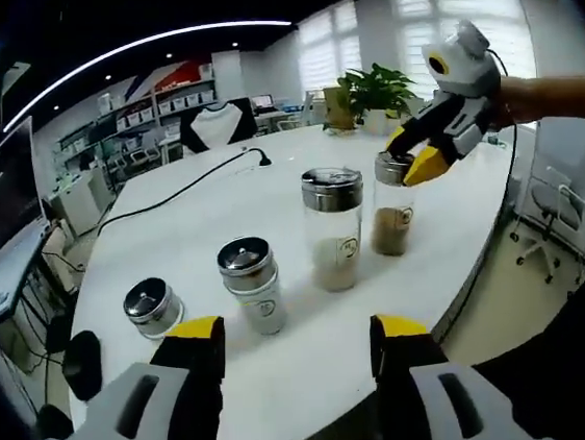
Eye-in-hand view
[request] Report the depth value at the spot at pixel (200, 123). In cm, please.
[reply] I'd say 115.4 cm.
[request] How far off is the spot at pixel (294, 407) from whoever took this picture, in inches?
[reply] It's about 4.9 in away.
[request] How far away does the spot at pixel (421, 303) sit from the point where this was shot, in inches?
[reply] The spot at pixel (421, 303) sits about 7.5 in away.
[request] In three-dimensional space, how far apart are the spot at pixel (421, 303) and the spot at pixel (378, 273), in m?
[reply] It's about 0.065 m.
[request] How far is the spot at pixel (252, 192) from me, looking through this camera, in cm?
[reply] Somewhere near 48.9 cm.
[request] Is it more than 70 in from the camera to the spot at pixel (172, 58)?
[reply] yes
